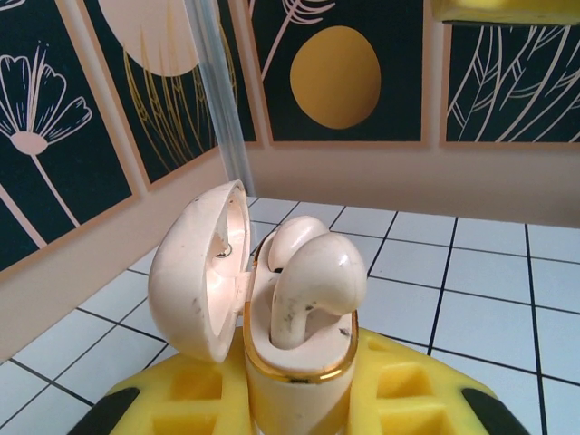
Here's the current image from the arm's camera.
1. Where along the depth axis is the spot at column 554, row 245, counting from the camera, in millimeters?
507 mm from the camera.
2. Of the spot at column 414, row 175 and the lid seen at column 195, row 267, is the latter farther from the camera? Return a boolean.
False
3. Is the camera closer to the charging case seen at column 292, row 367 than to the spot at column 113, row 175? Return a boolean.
True
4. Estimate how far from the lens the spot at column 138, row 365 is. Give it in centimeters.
Estimated at 43.1 cm.
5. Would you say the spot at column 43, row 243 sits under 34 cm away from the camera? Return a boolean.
False
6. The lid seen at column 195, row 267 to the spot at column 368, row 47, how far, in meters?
Somewhere around 0.643 m.
